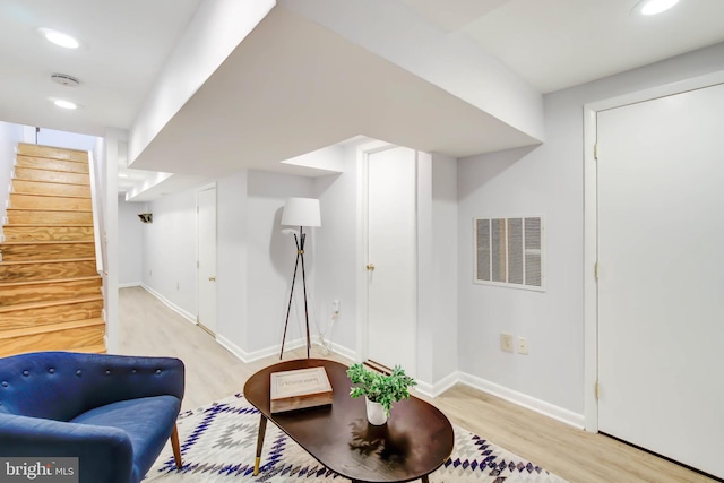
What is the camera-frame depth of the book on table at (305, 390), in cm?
156.0
